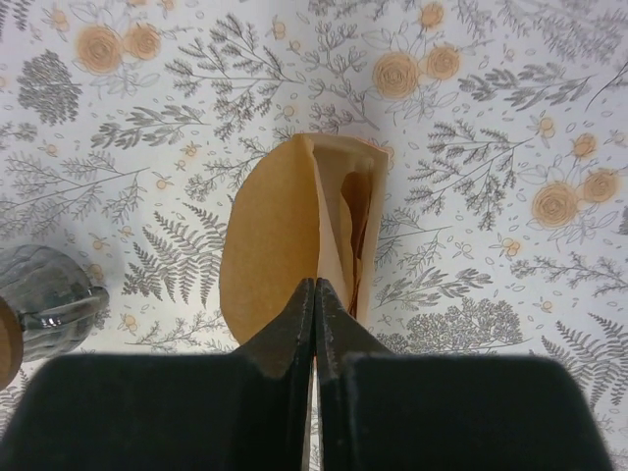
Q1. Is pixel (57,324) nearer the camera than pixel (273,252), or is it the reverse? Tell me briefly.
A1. Looks like pixel (273,252).

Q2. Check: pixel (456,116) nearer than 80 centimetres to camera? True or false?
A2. True.

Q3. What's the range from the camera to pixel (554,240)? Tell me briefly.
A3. Close to 34.7 centimetres.

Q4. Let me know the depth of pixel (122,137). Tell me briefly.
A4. I'd estimate 34.9 centimetres.

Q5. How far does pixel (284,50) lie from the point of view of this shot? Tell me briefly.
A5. It's roughly 33.0 centimetres from the lens.

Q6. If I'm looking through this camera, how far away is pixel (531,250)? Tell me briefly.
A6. It's 34.9 centimetres away.

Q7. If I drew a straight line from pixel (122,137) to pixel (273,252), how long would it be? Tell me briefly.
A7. They're about 26.0 centimetres apart.

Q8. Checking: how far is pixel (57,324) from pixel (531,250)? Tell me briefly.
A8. Approximately 41.7 centimetres.

